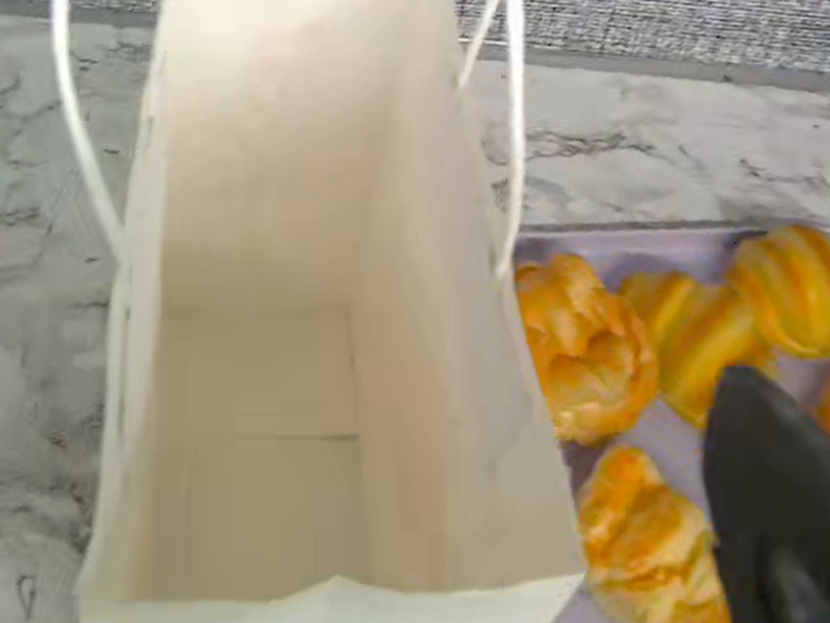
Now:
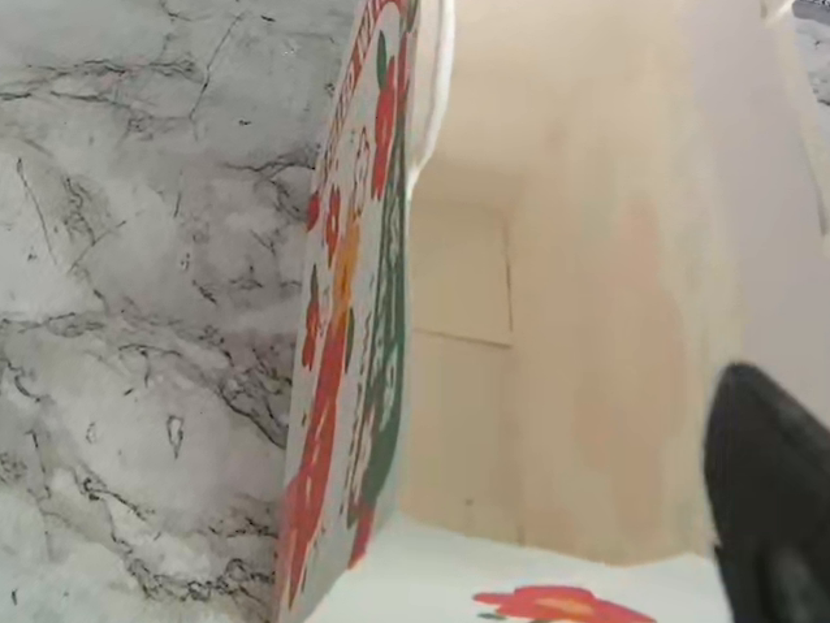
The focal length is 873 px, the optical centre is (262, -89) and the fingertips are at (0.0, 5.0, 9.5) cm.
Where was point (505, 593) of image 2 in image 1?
out of view
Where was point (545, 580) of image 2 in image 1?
out of view
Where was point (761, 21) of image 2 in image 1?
[454, 99]
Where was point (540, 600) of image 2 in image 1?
out of view
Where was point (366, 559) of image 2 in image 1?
out of view
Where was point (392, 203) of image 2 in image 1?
[129, 314]
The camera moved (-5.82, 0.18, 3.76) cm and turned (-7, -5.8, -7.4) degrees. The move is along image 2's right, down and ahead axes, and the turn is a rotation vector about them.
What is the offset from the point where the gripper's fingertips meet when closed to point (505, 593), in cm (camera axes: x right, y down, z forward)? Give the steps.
In image 1: out of view, so can't triangulate
Depth by eye ≈ 19.6 cm
Right of the camera ≈ 5.4 cm
Down from the camera ≈ 14.4 cm
Offset = (right, down, depth) - fingertips = (5.4, 14.4, 19.6) - (0.0, 5.0, 9.5) = (5.4, 9.4, 10.1) cm
Between the fingers? no
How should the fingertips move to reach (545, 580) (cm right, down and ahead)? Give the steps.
In image 1: out of view, so can't triangulate
Depth by eye ≈ 18.5 cm
Right of the camera ≈ 6.0 cm
Down from the camera ≈ 13.3 cm
Offset = (right, down, depth) - fingertips = (6.0, 13.3, 18.5) - (0.0, 5.0, 9.5) = (6.0, 8.3, 9.0) cm
Between the fingers? no
